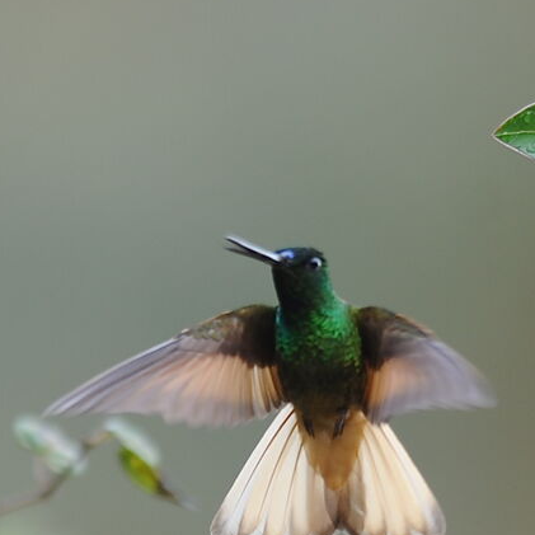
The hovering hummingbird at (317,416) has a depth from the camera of 60.7 cm.
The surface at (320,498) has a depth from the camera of 58.3 cm.
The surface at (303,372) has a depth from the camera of 61.1 cm.
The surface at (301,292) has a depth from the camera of 60.9 cm.
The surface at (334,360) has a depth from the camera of 61.0 cm.
